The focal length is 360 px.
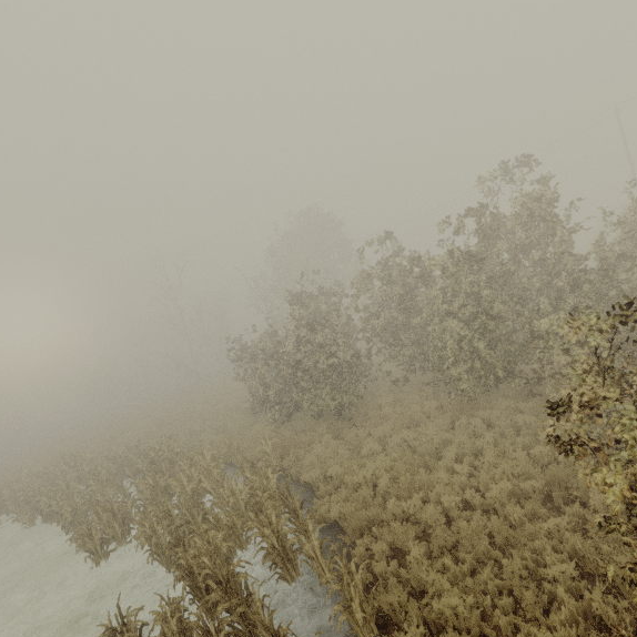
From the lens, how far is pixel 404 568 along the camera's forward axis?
672cm

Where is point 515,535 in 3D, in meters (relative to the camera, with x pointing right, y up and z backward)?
(3.59, -3.95, -6.45)

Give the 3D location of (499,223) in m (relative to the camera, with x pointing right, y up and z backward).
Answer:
(6.64, 3.45, -12.82)

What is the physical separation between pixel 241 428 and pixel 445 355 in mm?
11530

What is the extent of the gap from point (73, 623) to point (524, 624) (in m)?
11.9

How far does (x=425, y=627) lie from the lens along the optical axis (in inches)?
236

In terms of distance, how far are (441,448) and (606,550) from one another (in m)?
5.22

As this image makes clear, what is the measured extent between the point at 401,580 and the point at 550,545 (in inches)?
113

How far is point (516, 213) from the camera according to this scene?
11402 millimetres

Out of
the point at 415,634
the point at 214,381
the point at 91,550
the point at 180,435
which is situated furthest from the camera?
the point at 214,381

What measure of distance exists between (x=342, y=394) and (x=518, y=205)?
9423mm

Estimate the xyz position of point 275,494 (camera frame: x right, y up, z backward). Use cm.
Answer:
(-109, -457, -928)

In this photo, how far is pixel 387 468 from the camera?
10580 mm

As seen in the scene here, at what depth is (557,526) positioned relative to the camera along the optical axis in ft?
22.4

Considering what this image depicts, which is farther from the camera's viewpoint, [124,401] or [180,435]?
[124,401]

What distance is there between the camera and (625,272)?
34.4 ft

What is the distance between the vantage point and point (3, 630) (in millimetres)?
11261

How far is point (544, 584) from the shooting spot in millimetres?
5758

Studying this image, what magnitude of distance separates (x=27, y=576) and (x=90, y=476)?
3.76 meters

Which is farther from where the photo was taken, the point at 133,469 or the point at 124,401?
the point at 124,401

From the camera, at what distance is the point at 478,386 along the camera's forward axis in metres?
11.7

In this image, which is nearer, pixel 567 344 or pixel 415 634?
pixel 415 634

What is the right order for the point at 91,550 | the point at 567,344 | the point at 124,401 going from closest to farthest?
1. the point at 567,344
2. the point at 91,550
3. the point at 124,401
